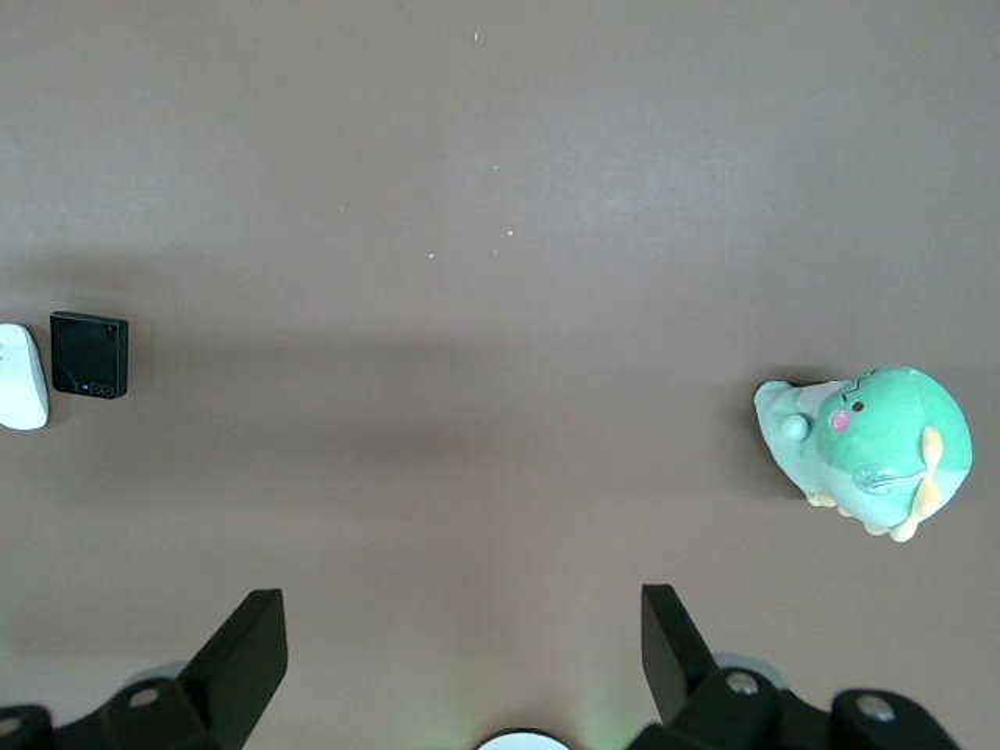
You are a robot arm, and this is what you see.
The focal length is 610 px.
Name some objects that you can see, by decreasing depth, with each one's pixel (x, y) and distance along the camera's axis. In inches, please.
white computer mouse: [24, 405], 24.6 in
green plush toy: [886, 447], 17.6 in

